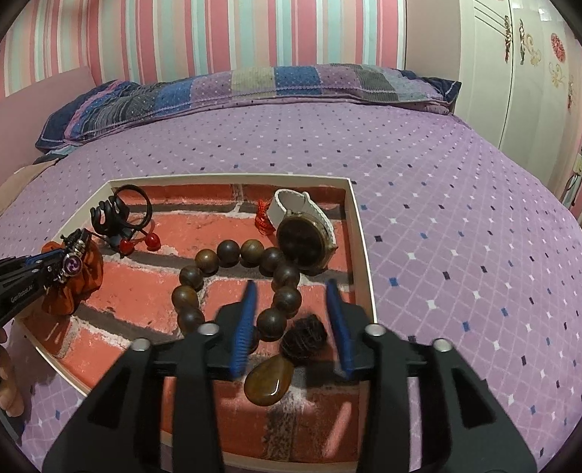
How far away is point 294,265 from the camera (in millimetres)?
170

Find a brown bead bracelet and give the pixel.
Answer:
[229, 253]

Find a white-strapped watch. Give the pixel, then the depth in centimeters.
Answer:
[304, 231], 16.7 centimeters

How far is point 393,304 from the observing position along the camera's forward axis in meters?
0.155

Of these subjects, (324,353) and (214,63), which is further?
(214,63)

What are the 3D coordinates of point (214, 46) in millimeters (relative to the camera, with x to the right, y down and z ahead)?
(-477, -1183, 1016)

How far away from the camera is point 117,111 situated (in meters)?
0.703

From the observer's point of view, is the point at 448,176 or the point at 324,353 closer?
the point at 324,353

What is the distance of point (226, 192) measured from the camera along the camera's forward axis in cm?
25.3

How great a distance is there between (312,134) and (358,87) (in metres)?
0.516

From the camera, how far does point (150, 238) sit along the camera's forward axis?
19.5 centimetres

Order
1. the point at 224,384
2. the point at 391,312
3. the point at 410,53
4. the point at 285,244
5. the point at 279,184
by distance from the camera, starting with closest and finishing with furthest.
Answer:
the point at 224,384, the point at 391,312, the point at 285,244, the point at 279,184, the point at 410,53

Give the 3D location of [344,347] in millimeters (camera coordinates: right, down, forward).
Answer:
(18, 37, 69)

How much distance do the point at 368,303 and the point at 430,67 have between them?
53.60 inches

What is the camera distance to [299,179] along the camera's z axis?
0.236 m

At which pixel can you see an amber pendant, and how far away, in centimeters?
(268, 382), 10.8 centimeters

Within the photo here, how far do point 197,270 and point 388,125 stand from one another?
574 mm

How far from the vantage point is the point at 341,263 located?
188mm

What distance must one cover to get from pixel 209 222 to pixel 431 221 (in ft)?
0.789

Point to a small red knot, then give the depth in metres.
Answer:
[263,220], 0.222 metres

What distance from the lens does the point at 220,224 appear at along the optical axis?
8.94 inches
